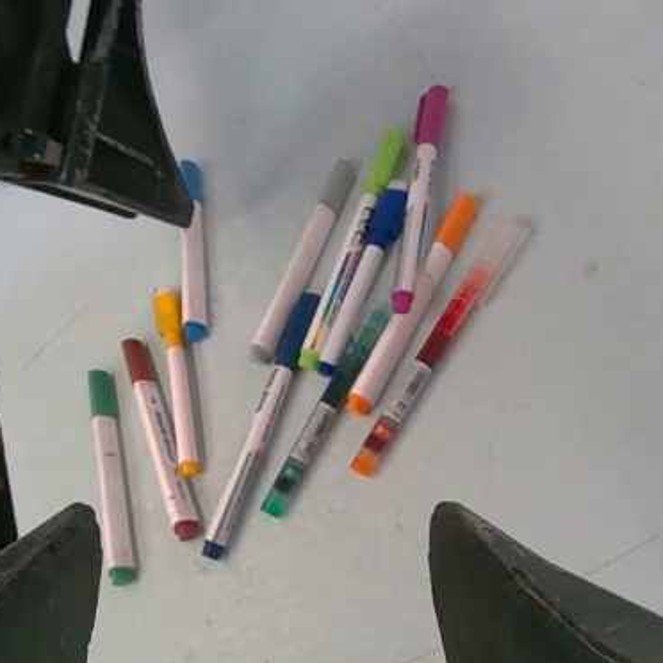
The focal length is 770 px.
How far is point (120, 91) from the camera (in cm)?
33.7
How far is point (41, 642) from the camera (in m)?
0.11
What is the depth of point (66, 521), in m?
0.13
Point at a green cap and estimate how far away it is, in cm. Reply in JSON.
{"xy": [394, 141], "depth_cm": 40.3}
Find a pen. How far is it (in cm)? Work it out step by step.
Position in the image: (220, 526)
Endpoints: (210, 558), (312, 294)
Apparent span = sqrt((312 - 210)**2 + (558 - 294)**2) = 283 px
Physical span ~ 14.1 cm
Distance from the camera = focal length * physical span / apparent span = 770 * 14.1 / 283 = 38.4 cm
